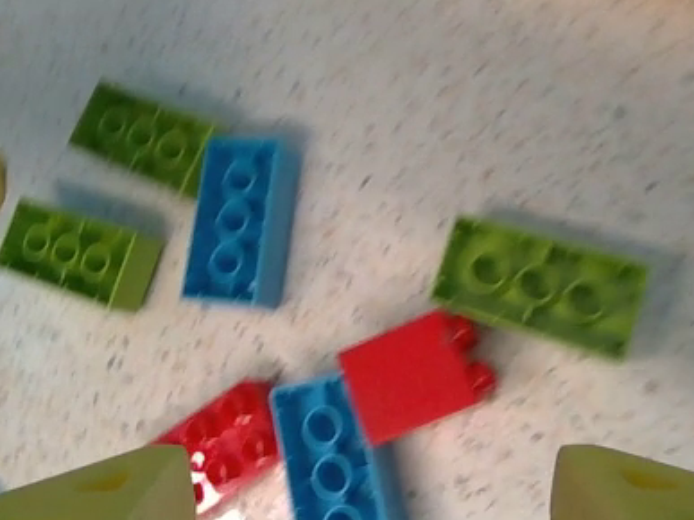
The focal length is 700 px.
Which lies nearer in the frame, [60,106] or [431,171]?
[431,171]

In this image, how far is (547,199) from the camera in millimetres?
250

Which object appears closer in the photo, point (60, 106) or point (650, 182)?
point (650, 182)

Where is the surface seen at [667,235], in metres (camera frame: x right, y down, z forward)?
(0.109, -0.008, 0.234)

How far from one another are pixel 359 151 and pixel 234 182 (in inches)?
1.99

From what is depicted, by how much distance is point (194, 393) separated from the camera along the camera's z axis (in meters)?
0.28

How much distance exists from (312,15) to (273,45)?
0.070 feet

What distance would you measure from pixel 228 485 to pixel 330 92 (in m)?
0.15

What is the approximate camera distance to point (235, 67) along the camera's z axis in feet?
0.99

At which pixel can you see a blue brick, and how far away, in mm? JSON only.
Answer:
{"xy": [338, 477], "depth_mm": 238}

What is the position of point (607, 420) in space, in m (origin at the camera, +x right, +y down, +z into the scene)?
(0.085, 0.052, 0.230)

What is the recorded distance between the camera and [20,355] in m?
0.31

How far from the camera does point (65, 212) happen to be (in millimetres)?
290

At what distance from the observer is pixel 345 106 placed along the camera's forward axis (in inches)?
11.12

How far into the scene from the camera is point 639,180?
240 millimetres

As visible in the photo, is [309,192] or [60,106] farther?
[60,106]

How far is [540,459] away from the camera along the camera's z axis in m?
0.23

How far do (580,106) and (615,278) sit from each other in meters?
0.07
